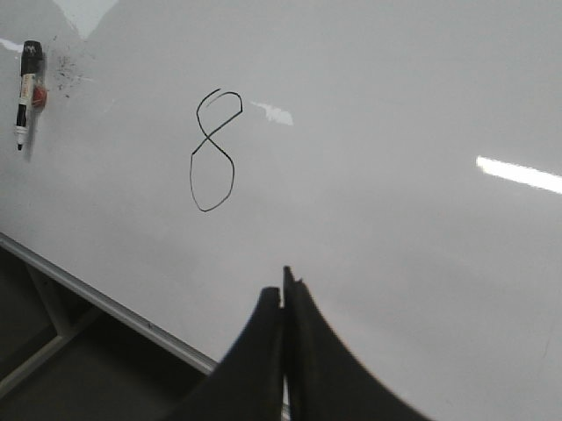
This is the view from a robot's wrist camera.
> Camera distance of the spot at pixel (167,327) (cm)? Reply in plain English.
The distance between the lens and the spot at pixel (167,327) is 50.1 cm.
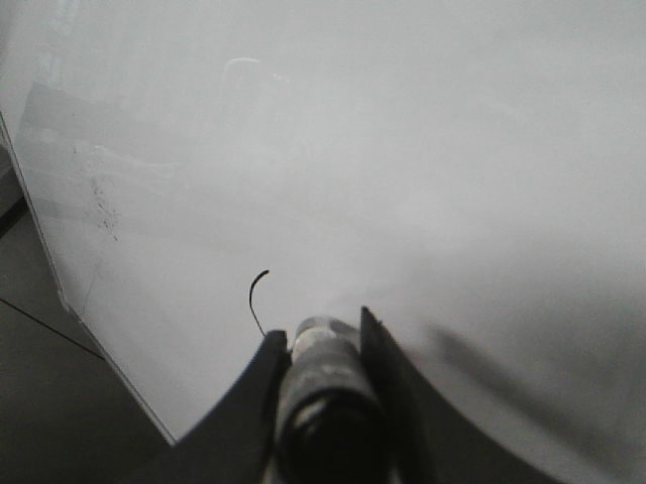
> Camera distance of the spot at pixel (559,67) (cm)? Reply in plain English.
The distance between the lens and the spot at pixel (559,67) is 10.7 cm.
